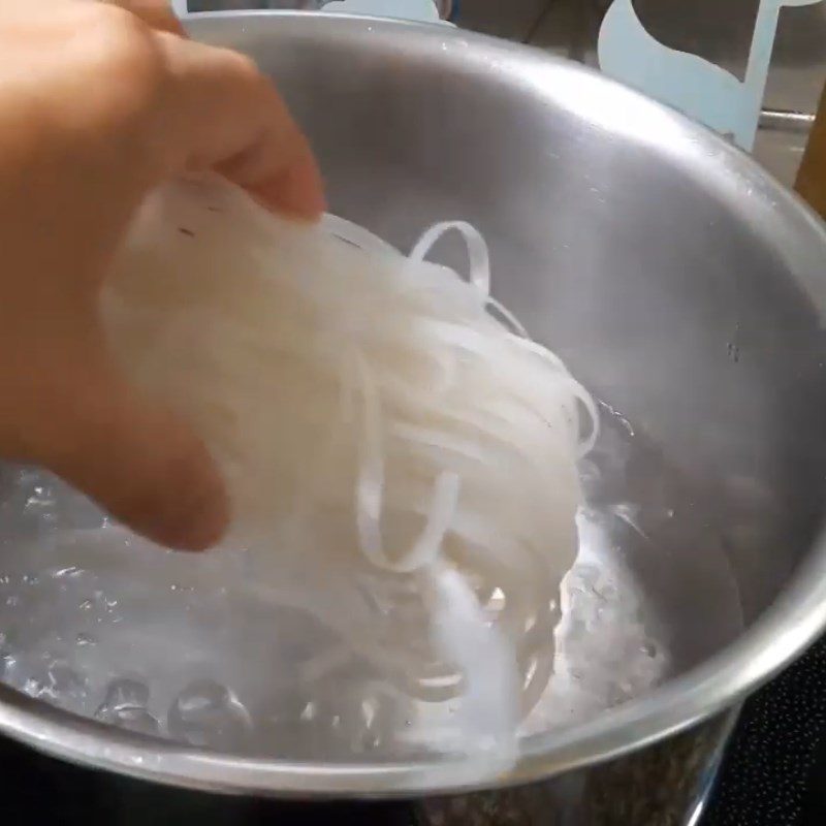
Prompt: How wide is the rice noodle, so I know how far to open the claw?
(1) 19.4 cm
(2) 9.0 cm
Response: (2)

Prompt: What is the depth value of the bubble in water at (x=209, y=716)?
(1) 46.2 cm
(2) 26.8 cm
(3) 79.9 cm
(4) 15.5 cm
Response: (1)

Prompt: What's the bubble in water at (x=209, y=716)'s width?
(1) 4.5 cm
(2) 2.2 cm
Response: (2)

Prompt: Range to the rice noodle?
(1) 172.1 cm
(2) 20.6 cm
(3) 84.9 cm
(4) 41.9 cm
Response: (4)

